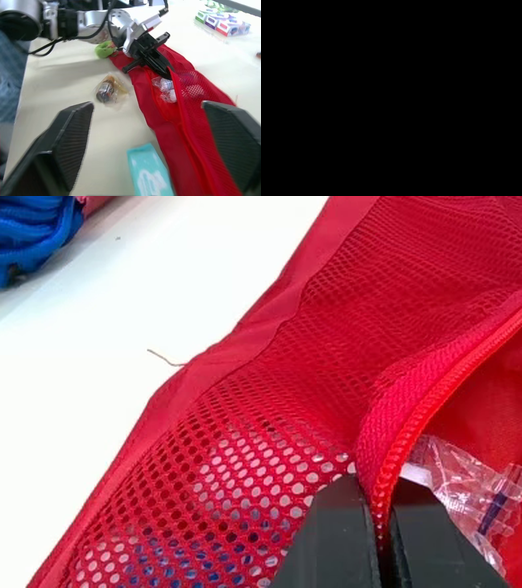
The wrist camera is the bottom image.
Along the camera's viewing axis, how much farther is the spot at pixel (191, 303) than the spot at pixel (455, 578)? Roughly is fine.
about 20 centimeters
Along the camera's viewing axis, how much farther is the spot at pixel (29, 196) than the spot at pixel (248, 473)? Roughly is fine.
about 22 centimeters
Along the camera's viewing axis, how much farther is the spot at pixel (205, 273) than the spot at pixel (415, 494)? Roughly is fine.
about 21 centimeters
What's the z-distance of the spot at pixel (177, 326) from the camera? Roughly is fine.
about 24 centimeters
I'd like to know the distance between the spot at pixel (415, 494) and the spot at pixel (177, 326). Roughly is fine.
about 18 centimeters
Based on this photo, what's the distance between the spot at pixel (248, 473) and the spot at pixel (205, 273)? Roughly is fine.
about 19 centimeters
